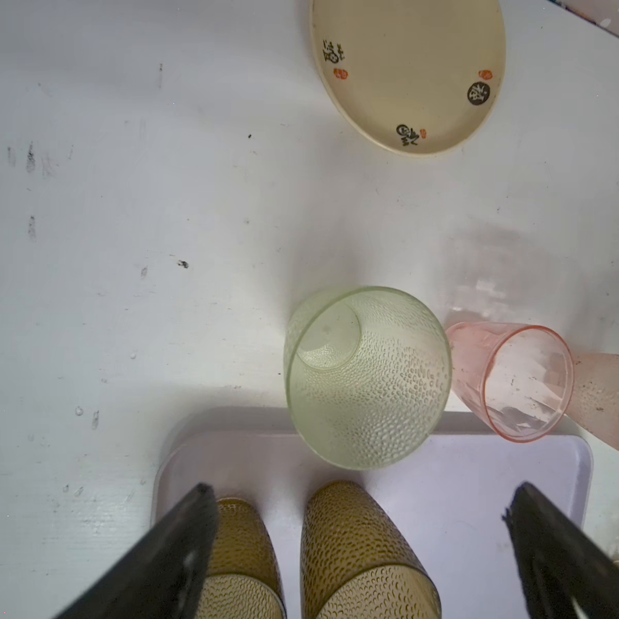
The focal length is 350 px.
Could you work out the full three-part move from my fingertips to the cream plate at (409, 59)?
0.037 meters right, 0.123 meters up and 0.249 meters forward

